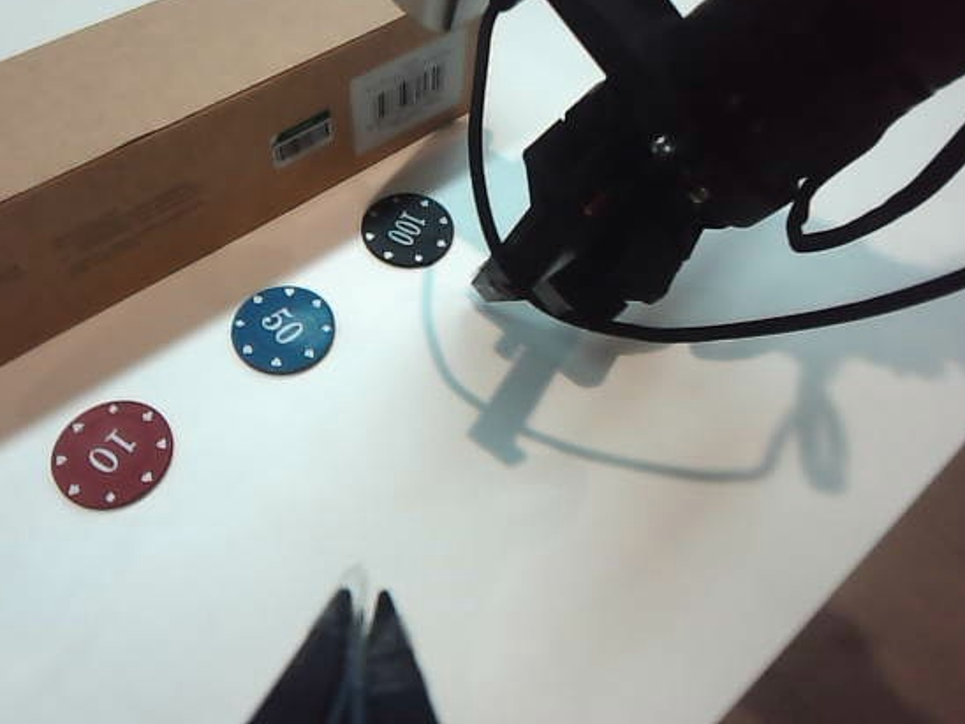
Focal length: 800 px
To grab the red chip at pixel (111, 455), do I steer left or right? Format: JSON
=> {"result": "left"}
right of the claw: the blue chip at pixel (284, 328)? Format: JSON
=> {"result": false}
How much reach is still needed along the approach axis to get level with the red chip at pixel (111, 455)? I need it in inches. Format: JSON
=> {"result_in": 5.7}
Operator check: the box at pixel (37, 187) left or right of TCP? Format: JSON
=> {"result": "left"}
Euclidean distance, fingertips → the black chip at pixel (405, 229)? I need it in inches. Format: JSON
=> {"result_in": 9.8}
